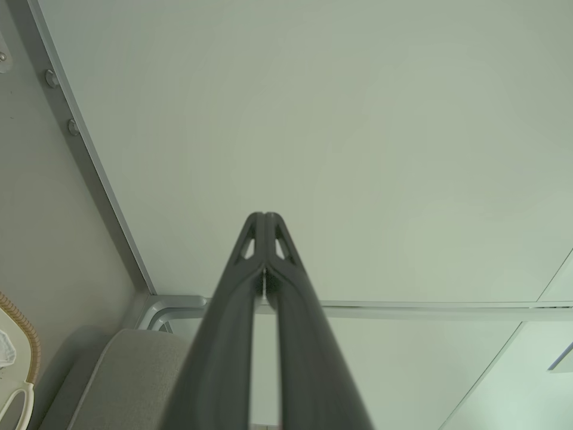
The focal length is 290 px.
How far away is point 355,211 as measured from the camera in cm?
67.2

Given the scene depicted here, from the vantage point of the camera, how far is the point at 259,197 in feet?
2.177

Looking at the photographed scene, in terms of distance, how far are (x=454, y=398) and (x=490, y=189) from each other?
0.897m

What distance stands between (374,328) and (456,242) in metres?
0.352

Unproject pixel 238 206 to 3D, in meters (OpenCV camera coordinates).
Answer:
(-0.112, -0.021, 0.679)

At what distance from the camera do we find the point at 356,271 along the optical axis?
0.783 metres

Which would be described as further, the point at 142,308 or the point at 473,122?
the point at 142,308

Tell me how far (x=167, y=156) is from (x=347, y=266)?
0.515 m

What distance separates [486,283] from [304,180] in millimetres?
540

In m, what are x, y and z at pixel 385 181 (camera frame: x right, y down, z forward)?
(0.203, -0.069, 0.623)

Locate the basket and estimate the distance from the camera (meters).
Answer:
[14, 325], 0.348 meters

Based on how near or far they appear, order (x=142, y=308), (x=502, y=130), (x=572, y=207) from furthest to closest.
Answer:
(x=142, y=308), (x=572, y=207), (x=502, y=130)

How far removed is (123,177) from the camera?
0.633 m

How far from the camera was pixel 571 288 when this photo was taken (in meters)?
0.770

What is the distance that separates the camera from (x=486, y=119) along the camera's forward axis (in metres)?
0.535

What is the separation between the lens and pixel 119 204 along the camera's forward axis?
67.8 cm

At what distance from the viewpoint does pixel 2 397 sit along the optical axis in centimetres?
35.4

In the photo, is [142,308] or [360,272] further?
[142,308]
